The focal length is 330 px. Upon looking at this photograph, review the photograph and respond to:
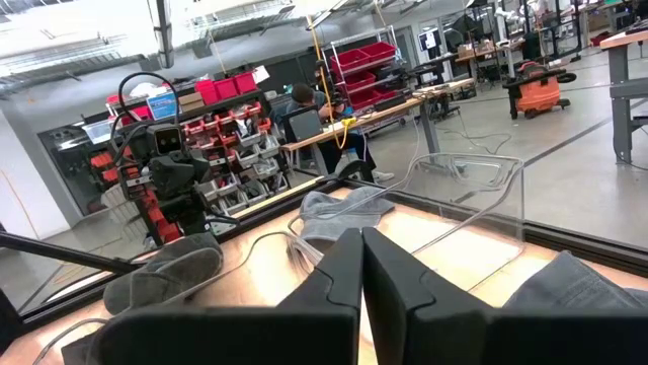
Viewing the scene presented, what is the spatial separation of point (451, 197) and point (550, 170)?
261.6 cm

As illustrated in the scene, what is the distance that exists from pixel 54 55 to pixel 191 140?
3910mm

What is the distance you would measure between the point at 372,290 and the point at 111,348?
0.197ft

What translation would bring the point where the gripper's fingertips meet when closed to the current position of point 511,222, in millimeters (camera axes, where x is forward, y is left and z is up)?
(292, -222, -27)

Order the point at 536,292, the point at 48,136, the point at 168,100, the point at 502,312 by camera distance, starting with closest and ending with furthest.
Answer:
the point at 502,312 → the point at 536,292 → the point at 168,100 → the point at 48,136

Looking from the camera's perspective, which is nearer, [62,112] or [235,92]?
[235,92]

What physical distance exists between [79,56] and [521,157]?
591.8cm

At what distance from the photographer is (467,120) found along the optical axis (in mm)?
4995

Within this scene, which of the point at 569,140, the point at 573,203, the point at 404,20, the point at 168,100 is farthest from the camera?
the point at 404,20

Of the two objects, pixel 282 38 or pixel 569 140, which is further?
pixel 282 38

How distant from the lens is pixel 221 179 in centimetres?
257.0

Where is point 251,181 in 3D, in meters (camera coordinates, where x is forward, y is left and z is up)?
(2.662, 0.603, 0.032)

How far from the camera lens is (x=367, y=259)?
8.4 cm

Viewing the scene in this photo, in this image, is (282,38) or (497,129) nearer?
(497,129)

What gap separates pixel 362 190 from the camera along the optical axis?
0.634 meters

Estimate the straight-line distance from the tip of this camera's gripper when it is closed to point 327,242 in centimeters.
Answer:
43.0

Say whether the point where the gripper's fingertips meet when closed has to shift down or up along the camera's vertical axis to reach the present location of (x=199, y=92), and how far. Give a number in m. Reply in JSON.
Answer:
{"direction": "up", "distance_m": 0.715}

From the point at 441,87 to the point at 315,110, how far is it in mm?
1252

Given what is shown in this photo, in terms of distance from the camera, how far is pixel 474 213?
0.457 meters

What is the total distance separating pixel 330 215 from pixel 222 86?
219.8cm

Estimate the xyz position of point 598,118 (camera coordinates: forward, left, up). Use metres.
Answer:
(3.311, -2.823, 0.700)

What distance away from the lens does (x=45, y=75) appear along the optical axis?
4637 mm

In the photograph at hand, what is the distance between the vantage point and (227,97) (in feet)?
8.146

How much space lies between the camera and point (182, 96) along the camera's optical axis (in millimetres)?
2375

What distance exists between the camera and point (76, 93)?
4.906 meters

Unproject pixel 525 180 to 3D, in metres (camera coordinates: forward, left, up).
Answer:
(2.545, -1.584, 0.040)

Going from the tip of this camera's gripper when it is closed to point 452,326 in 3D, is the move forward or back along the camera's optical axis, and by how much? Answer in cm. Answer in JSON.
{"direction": "back", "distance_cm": 6.7}
